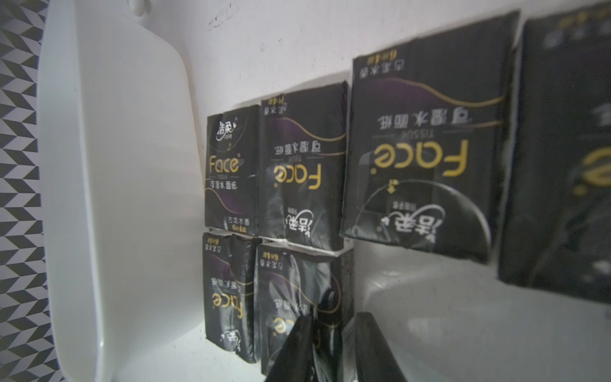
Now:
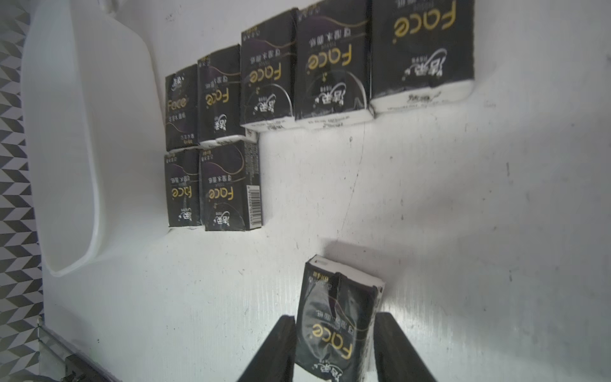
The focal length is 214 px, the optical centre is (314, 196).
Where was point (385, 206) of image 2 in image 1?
out of view
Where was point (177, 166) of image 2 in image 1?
[222, 261]
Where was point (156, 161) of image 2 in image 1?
[191, 233]
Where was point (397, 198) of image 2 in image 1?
out of view
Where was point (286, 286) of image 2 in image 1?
out of view
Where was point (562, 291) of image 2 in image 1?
out of view
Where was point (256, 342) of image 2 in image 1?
out of view
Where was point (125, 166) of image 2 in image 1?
[147, 257]
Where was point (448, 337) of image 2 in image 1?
out of view
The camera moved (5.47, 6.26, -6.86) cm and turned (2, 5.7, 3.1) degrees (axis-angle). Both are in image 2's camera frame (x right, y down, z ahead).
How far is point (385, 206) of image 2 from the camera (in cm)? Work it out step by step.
Match in image 1: out of view, so can't triangulate
Estimated depth ≈ 12.5 cm
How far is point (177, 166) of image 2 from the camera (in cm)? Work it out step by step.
Match in image 1: (222, 261)
Lens distortion: small
Corrected for the turn = (222, 261) rotated by (-2, -5.7, -3.1) degrees = (198, 279)
Disparity in y = 279 − 166 = 113 px
Pixels from centre = 279 − 196 = 83 px
Depth = (focal length × move down − pixels from centre × move ahead) ÷ disparity = (214 × 6.26 − 83 × (-6.86)) ÷ 113 = (1339.64 − (-569.38)) ÷ 113 = 1909.02 ÷ 113 = 16.9 cm
